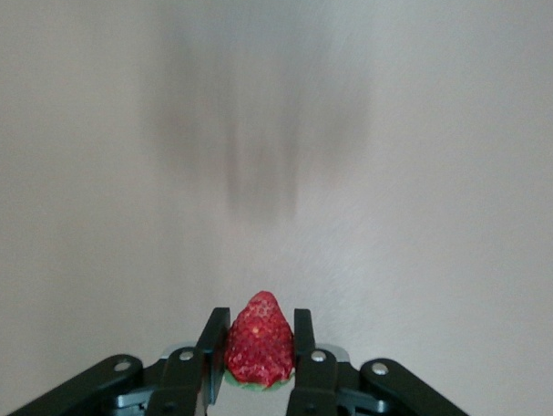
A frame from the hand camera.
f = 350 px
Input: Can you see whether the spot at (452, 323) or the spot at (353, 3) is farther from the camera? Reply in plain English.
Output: That's the spot at (452, 323).
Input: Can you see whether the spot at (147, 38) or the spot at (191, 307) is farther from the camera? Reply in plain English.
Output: That's the spot at (191, 307).
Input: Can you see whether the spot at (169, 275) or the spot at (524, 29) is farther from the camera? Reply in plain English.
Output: That's the spot at (169, 275).
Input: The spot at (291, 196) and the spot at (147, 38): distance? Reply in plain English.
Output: About 129 mm.
